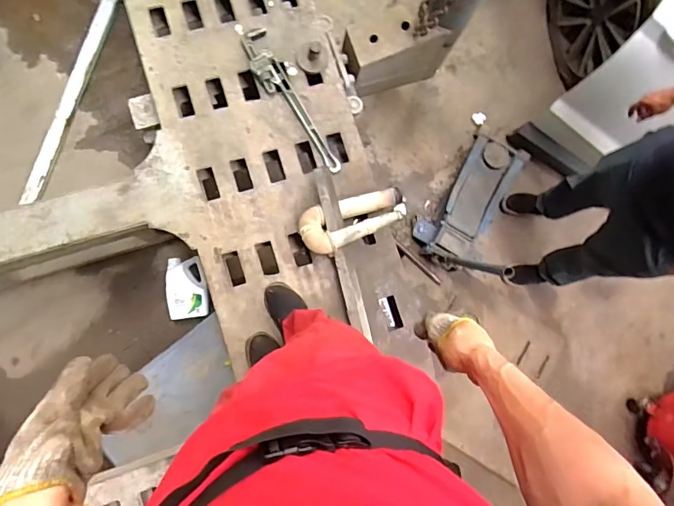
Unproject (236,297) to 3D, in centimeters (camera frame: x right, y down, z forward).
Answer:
(-31.4, 13.9, 141.7)

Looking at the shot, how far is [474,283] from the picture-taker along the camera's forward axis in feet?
6.761

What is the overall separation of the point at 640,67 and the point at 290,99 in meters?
1.134

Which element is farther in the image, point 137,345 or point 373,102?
point 373,102

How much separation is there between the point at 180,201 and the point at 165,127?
0.254 m

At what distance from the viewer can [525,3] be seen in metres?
2.033

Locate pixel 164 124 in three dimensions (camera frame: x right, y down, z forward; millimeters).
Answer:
(-555, -413, 1451)

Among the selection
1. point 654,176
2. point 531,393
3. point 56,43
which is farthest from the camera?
point 56,43

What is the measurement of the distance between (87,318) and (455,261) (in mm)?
1566

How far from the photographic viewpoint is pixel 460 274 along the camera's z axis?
208.5 centimetres

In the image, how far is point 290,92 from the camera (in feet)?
4.864

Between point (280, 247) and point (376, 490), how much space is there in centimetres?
115.9

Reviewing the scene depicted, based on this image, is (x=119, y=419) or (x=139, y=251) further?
(x=139, y=251)

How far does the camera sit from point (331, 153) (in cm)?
148.1

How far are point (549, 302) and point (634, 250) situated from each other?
73.4cm

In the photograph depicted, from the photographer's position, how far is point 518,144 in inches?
81.40

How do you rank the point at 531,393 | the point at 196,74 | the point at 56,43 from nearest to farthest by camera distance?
the point at 531,393, the point at 196,74, the point at 56,43

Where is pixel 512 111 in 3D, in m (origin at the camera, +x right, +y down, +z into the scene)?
(0.837, -0.677, 2.162)

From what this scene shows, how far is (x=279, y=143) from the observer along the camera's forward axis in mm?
1465

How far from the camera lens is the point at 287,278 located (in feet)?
4.626

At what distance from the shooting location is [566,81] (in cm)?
205.6

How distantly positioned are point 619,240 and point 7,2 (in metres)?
2.521

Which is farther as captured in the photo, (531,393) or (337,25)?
(337,25)
